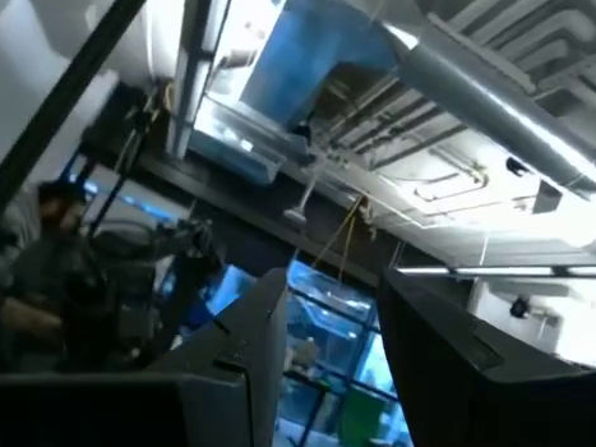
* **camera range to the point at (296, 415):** 4.18m.
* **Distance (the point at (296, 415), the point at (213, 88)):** 3.20m.
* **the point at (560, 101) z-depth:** 2.13m.
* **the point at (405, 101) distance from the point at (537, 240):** 1.84m.
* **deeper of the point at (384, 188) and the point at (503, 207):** The point at (384, 188).
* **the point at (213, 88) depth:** 3.36m.
